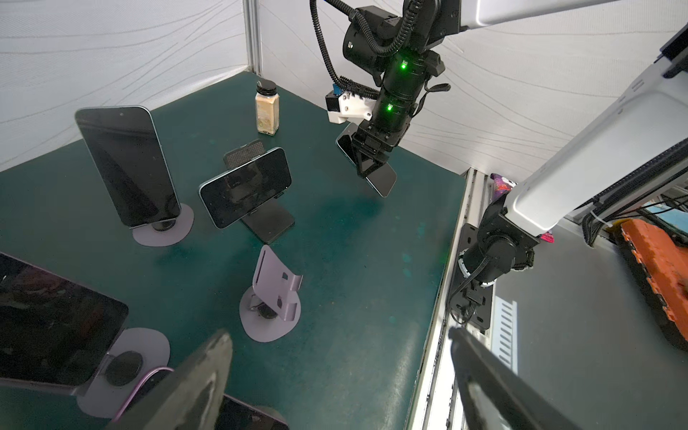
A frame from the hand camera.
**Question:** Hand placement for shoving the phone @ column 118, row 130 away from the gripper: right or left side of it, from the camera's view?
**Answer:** Right.

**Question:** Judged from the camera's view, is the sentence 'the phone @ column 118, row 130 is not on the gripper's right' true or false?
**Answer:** True.

